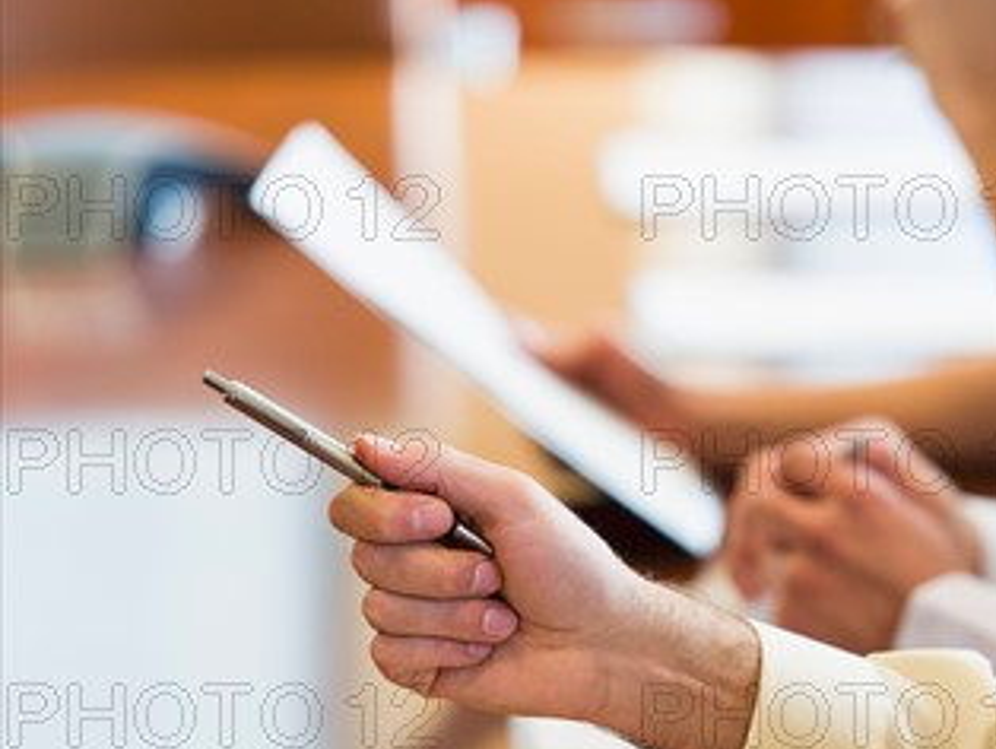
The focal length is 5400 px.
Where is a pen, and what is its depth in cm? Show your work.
Pixel: (325, 449)
Edges: (204, 372), (493, 553)
Size in pixels = √((493 - 204)² + (553 - 372)²) = 341 px
Actual size ≈ 13.1 cm
Distance = focal length × actual size / size in pixels = 5400 × 13.1 / 341 = 207.4 cm
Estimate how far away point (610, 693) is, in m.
2.242
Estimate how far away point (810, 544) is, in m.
2.793
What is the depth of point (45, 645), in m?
2.726
